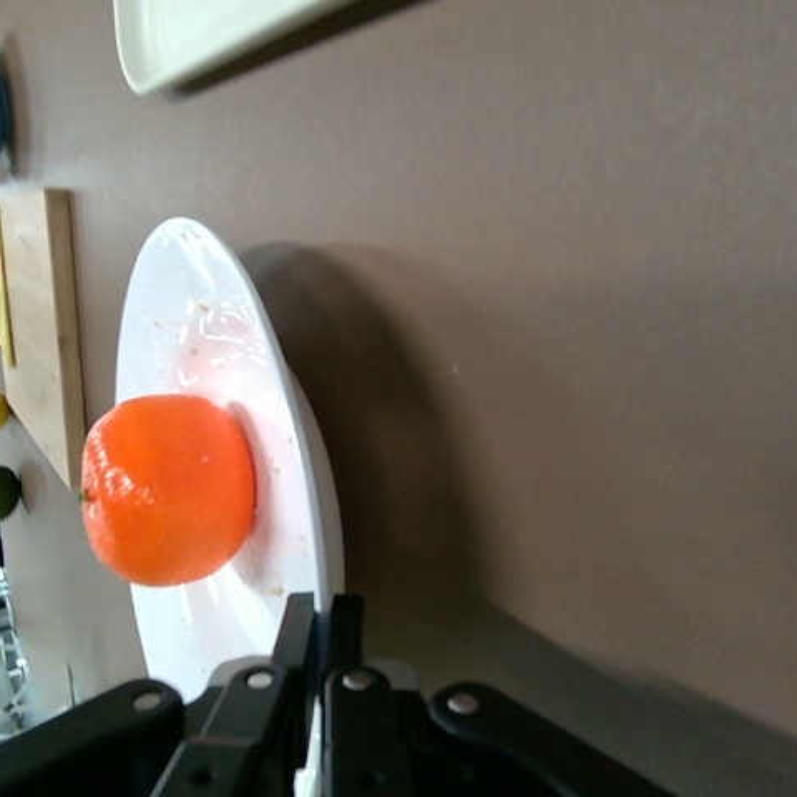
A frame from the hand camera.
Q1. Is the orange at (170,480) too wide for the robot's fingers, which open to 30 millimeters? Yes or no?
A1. yes

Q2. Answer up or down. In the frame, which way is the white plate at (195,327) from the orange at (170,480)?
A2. up

